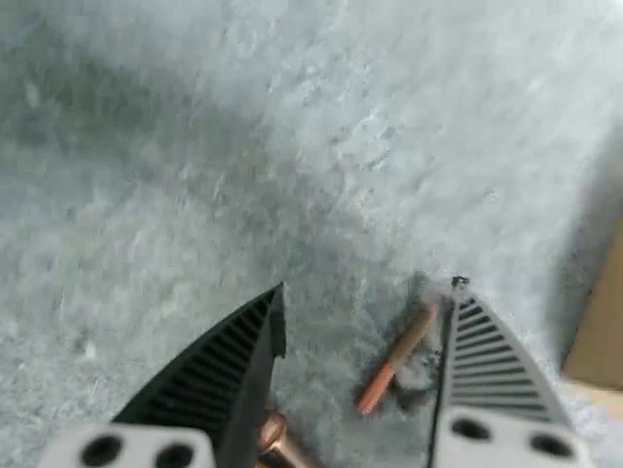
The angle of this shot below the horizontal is 71°.
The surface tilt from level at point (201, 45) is 0°.
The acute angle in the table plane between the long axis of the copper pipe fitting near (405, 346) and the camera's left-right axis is 50°.
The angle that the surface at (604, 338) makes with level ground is 87°.
